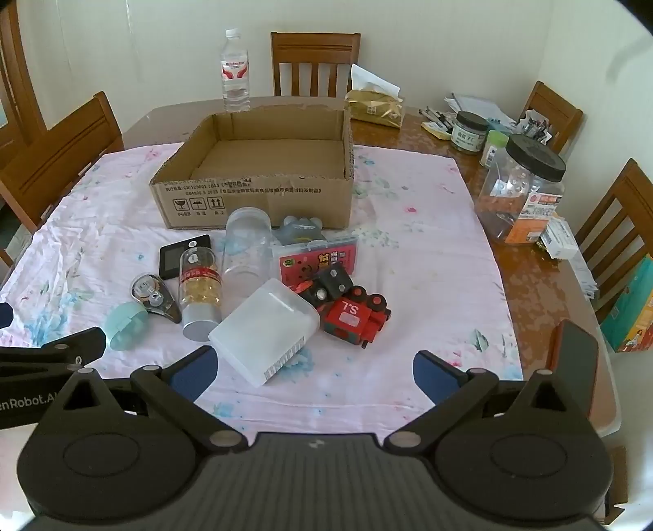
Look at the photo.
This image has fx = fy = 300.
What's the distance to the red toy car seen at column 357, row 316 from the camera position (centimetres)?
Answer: It's about 27.4 cm away.
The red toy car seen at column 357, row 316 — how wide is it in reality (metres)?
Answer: About 0.049 m.
